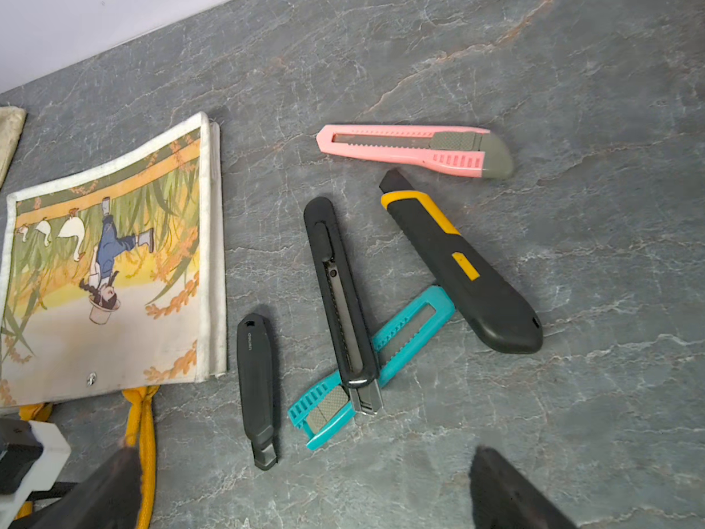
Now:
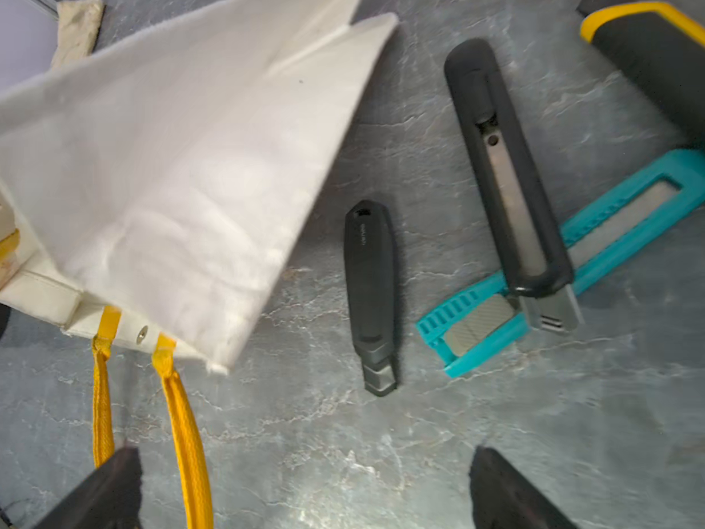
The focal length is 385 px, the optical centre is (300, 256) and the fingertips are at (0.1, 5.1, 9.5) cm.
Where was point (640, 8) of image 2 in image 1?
[410, 195]
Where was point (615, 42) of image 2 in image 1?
[397, 214]
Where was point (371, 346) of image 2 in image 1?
[257, 430]
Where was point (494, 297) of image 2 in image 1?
[337, 388]
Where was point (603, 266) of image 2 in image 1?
[398, 364]
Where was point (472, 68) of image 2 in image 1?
[318, 220]
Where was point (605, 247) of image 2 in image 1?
[398, 351]
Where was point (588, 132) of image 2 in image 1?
[391, 268]
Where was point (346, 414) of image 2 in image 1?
[242, 488]
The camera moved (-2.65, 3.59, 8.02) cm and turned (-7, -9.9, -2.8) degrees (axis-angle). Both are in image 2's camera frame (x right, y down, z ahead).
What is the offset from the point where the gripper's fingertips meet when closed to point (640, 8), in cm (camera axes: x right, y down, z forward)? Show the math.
Match in image 1: (410, 195)
Lens distortion: small
Without the rotation = (410, 195) rotated by (7, 9.9, 2.8) degrees = (495, 147)
Parallax in x = 495 - 640 = -145 px
Pixels from centre = 495 - 300 = 195 px
Depth = (focal length · move right - pixels from centre · move ahead) / parallax = (385 · (-2.65) - 195 · 8.02) / (-145) = (-1020.25 - 1563.9) / (-145) = -2584.15 / (-145) = 17.8 cm
Right of the camera ≈ 15.8 cm
Down from the camera ≈ -10.7 cm
Offset = (right, down, depth) - fingertips = (15.8, -10.7, 17.8) - (0.1, 5.1, 9.5) = (15.7, -15.8, 8.3) cm
Between the fingers? no
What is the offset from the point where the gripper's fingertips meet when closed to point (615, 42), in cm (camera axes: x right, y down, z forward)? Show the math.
Match in image 1: (397, 214)
Lens distortion: small
Without the rotation = (397, 214) rotated by (7, 9.9, 2.8) degrees = (478, 168)
Parallax in x = 478 - 615 = -137 px
Pixels from centre = 478 - 300 = 178 px
Depth = (focal length · move right - pixels from centre · move ahead) / parallax = (385 · (-2.65) - 178 · 8.02) / (-137) = (-1020.25 - 1427.56) / (-137) = -2447.81 / (-137) = 17.9 cm
Right of the camera ≈ 14.7 cm
Down from the camera ≈ -9.3 cm
Offset = (right, down, depth) - fingertips = (14.7, -9.3, 17.9) - (0.1, 5.1, 9.5) = (14.6, -14.4, 8.4) cm
Between the fingers? no
